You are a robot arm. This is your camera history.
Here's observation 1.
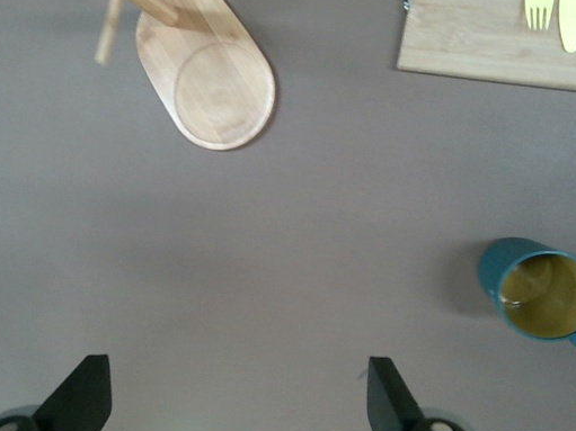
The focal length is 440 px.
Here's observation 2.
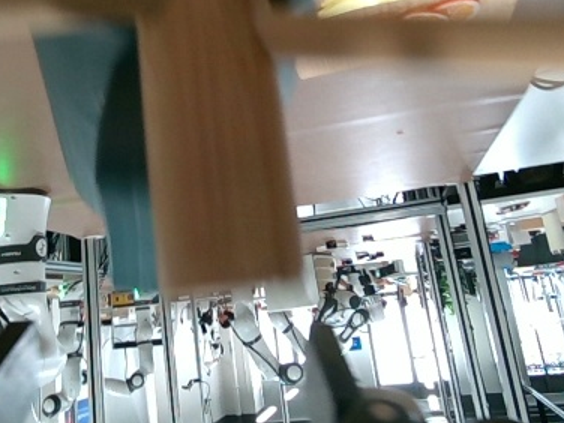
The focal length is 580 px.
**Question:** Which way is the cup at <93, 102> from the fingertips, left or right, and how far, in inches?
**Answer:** 0.5 inches left

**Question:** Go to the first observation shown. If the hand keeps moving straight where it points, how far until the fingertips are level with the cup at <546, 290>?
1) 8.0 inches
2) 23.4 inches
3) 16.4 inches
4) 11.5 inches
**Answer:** 4

